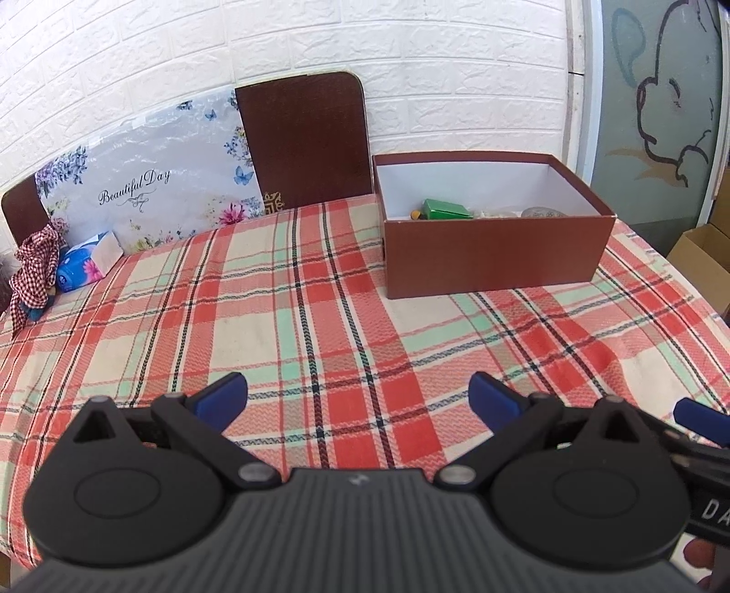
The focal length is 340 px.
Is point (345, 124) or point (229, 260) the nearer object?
point (229, 260)

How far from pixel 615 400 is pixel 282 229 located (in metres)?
0.509

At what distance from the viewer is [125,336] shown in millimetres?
379

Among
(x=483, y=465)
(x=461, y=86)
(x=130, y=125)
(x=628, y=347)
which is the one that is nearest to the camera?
(x=483, y=465)

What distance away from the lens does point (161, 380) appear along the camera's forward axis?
0.317 m

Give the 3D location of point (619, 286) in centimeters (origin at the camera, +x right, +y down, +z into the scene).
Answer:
(34.5, -1.2, 34.6)

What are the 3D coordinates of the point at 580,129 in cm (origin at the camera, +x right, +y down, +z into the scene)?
(51.4, -37.9, 58.5)

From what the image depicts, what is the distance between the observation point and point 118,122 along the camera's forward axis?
1.451ft

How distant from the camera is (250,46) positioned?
429mm

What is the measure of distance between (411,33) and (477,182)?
30.0 cm

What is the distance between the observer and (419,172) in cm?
44.9

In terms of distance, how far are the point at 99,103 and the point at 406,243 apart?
1.963 feet

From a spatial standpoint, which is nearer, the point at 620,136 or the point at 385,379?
the point at 385,379

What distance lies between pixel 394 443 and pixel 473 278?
202 mm

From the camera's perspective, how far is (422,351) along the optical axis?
1.043ft

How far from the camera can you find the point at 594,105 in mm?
528

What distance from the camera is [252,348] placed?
1.130 feet
